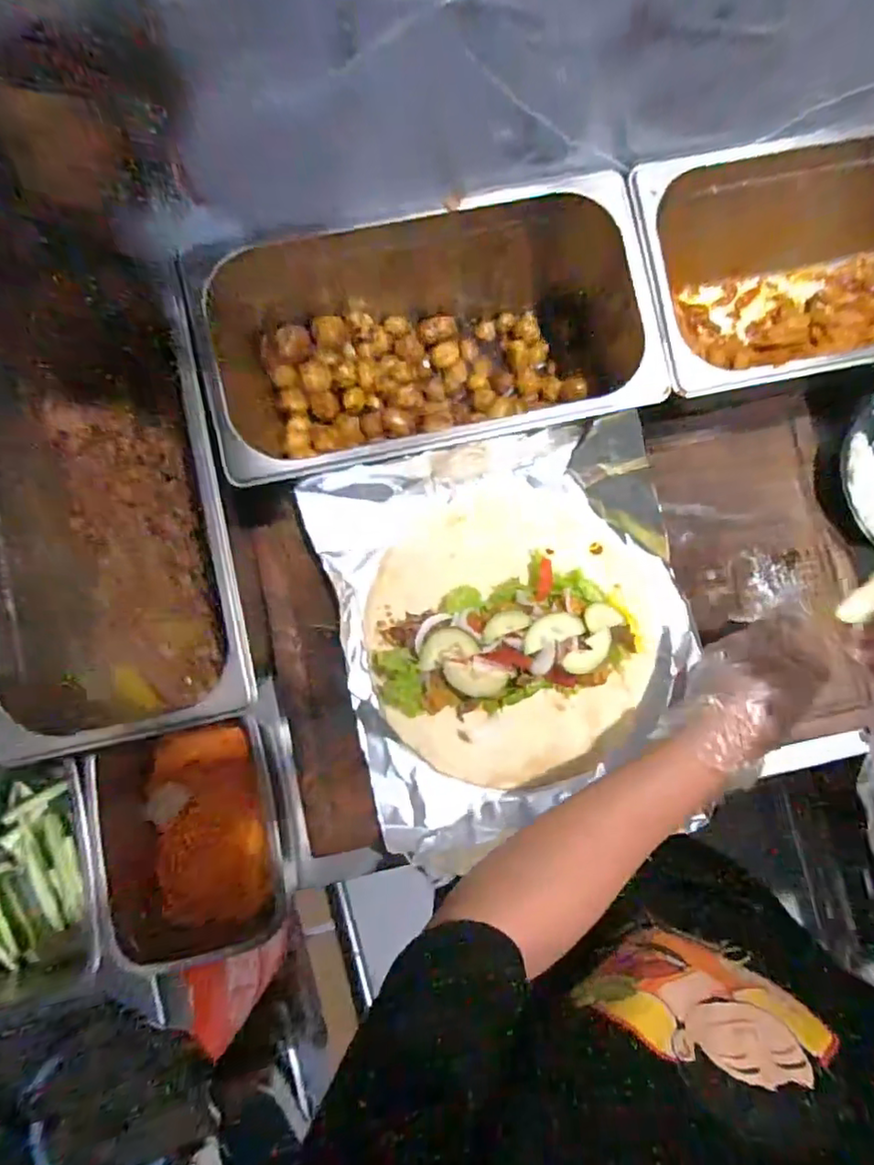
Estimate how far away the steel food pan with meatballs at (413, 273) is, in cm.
48.9
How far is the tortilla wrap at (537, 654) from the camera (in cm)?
48.4
